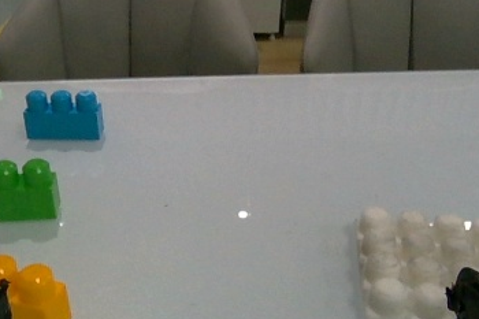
Would the gripper have to move left or right to meet the yellow block at 29,297? Answer in JSON. Answer: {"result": "left"}
Forward gap along the approach axis between gripper tips and the yellow block at 29,297? (Unit: m) Answer in JSON. Answer: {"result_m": 0.217}
How far is the yellow block at 29,297 from the tool's pointing line, up or down, in the wrist camera image? (Unit: m) Answer in JSON. Positive means down. Answer: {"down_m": 0.216}
